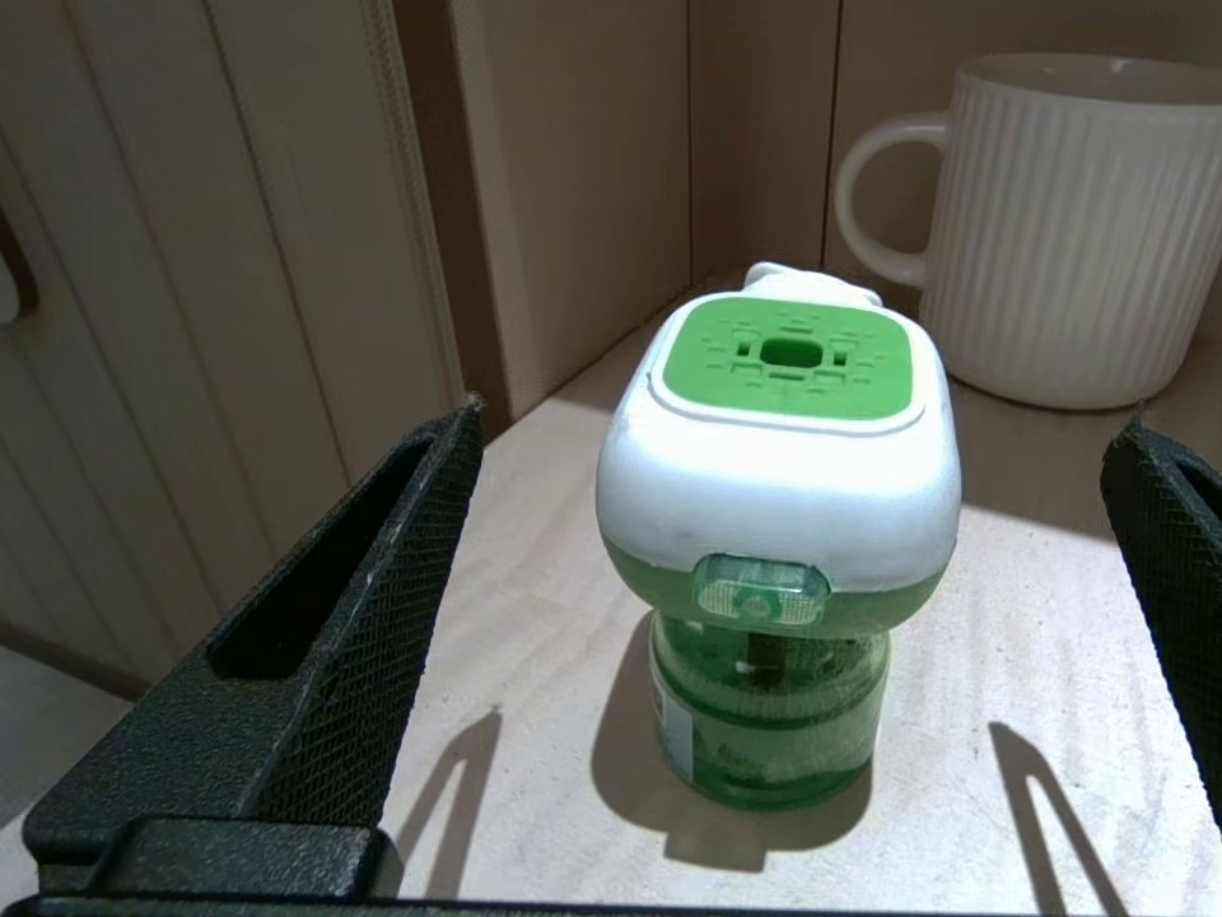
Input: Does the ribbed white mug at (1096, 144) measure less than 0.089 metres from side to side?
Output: No.
